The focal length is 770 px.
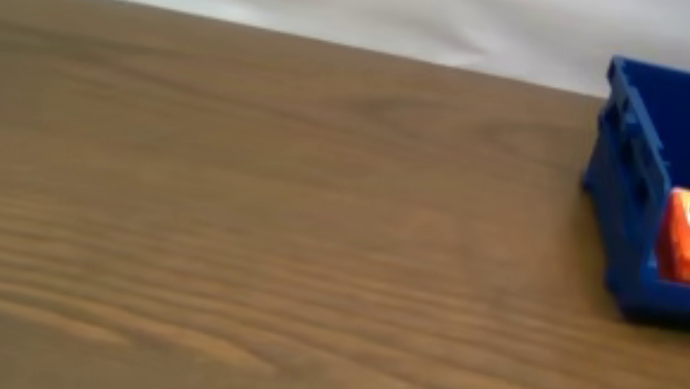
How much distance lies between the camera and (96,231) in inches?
15.27

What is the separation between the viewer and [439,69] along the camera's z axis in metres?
0.605

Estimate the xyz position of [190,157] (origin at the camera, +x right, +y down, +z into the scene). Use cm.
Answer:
(-8.7, -2.1, 45.3)

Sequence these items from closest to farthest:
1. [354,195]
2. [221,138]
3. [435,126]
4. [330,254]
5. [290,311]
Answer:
[290,311] → [330,254] → [354,195] → [221,138] → [435,126]

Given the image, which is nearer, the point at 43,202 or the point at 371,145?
the point at 43,202

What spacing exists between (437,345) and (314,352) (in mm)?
57

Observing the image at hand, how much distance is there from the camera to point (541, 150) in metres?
0.518

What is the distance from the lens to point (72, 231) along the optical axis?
0.385 meters

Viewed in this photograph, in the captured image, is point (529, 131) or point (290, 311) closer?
point (290, 311)

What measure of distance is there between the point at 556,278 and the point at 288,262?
0.466 ft

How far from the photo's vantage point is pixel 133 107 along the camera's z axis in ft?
1.613

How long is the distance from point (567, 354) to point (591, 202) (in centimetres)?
14.7

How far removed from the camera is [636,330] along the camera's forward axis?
375 millimetres

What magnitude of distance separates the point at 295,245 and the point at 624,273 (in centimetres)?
16.8

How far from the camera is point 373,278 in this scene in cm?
38.5

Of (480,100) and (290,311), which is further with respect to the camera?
(480,100)

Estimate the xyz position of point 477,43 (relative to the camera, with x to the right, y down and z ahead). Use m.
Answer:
(0.104, -0.117, 0.591)

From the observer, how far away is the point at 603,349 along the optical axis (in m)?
0.361

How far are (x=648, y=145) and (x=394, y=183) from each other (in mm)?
149

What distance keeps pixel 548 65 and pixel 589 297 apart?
25.2cm

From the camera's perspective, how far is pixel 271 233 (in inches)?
15.90

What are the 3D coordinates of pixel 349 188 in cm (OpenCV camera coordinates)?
(0.4, -0.3, 44.9)

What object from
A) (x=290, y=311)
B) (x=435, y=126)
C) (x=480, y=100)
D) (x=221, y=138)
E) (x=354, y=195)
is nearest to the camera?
(x=290, y=311)
